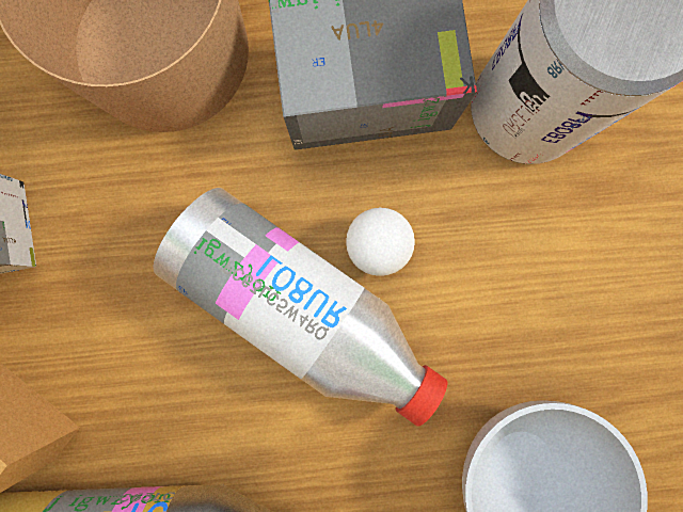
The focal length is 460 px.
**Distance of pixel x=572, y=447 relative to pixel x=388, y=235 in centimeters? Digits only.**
16.5

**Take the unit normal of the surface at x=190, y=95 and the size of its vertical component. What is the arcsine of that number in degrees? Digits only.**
3

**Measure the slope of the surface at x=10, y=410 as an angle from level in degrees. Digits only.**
90

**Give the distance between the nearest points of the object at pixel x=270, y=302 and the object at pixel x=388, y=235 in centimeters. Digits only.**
0.9

